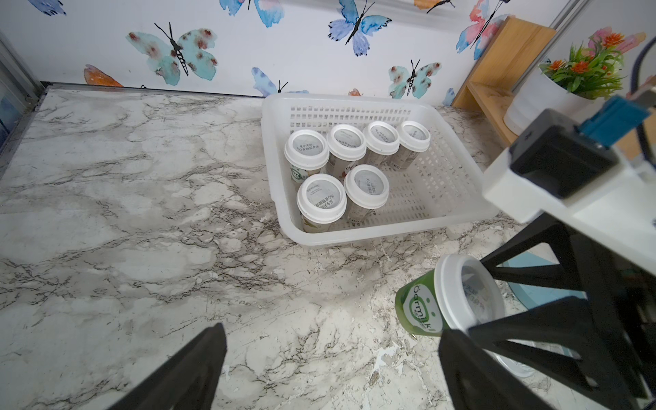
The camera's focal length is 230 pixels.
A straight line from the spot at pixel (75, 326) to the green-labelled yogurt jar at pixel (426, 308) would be 14.7 inches long.
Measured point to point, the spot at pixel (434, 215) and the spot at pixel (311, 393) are 13.2 inches apart.
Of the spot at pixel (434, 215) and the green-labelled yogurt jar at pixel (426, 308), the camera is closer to the green-labelled yogurt jar at pixel (426, 308).
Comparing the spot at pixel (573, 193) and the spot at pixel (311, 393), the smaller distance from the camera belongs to the spot at pixel (573, 193).
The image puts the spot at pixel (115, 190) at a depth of 13.6 inches.
